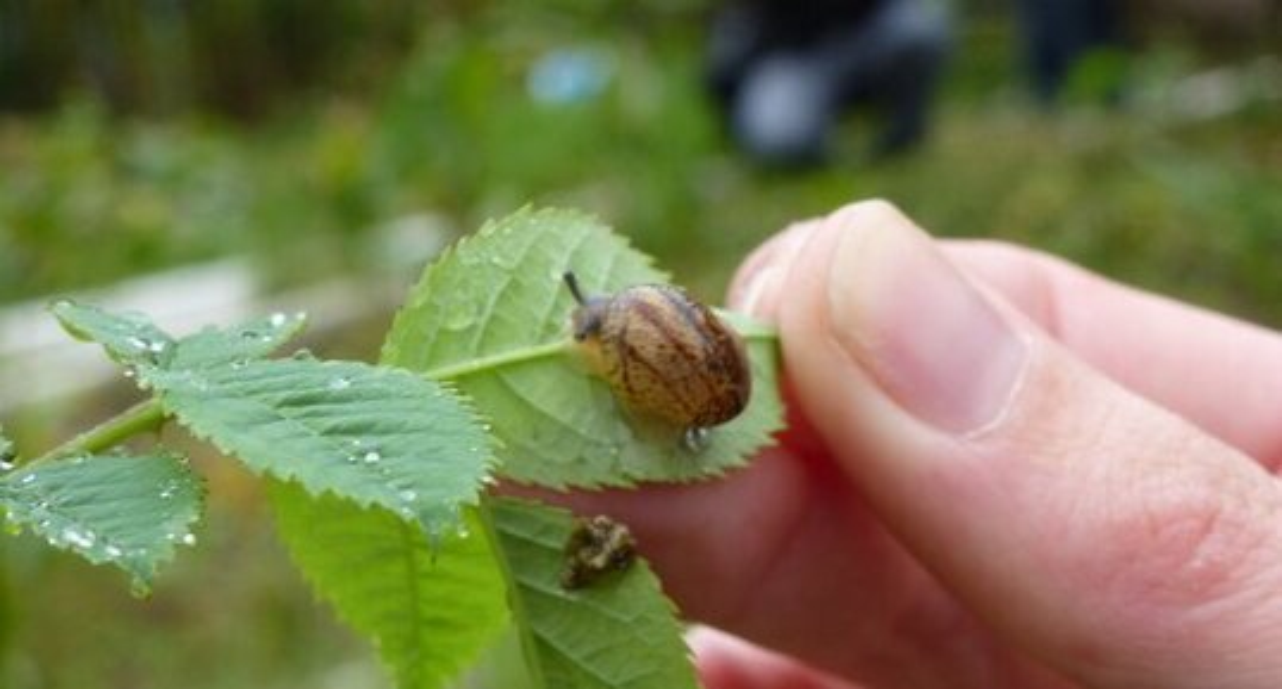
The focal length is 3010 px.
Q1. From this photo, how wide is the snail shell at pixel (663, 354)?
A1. Probably around 0.009 m.

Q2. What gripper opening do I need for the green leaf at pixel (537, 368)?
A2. 0.019 m, roughly.

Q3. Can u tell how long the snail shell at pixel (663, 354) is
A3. It's 0.016 m long.

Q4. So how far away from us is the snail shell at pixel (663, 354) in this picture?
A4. Its depth is about 0.220 m.

